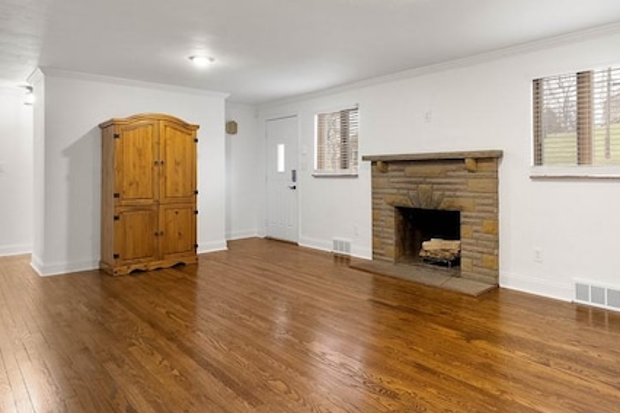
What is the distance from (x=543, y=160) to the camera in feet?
12.7

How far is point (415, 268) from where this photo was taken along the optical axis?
5054mm

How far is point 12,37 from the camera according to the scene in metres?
4.11

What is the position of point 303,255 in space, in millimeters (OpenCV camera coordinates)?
(-56, 659, 6243)

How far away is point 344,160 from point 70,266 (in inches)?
141

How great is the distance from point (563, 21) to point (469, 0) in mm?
961

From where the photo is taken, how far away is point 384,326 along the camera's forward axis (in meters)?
3.34

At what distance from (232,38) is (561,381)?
361 cm

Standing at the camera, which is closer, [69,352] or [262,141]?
[69,352]

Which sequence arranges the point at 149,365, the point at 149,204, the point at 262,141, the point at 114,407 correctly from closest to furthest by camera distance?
the point at 114,407, the point at 149,365, the point at 149,204, the point at 262,141

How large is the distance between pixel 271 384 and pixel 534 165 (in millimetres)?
3028

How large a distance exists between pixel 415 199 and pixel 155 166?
3.19 meters

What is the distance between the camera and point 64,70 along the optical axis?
17.7 ft

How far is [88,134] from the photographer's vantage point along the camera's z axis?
5699mm

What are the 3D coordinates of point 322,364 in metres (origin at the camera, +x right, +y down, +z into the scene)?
(0.09, 0.95, 2.76)

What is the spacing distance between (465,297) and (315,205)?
3154mm

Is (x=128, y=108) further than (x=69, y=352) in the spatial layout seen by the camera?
Yes

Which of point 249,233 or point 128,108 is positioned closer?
point 128,108

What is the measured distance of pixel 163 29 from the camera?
3756 millimetres

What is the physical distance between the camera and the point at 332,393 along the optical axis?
241 cm

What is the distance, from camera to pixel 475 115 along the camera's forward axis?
438 cm

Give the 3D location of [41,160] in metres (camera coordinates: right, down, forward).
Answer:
(-3.08, -0.56, 5.55)

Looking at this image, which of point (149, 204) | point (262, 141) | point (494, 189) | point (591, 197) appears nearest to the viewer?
point (591, 197)
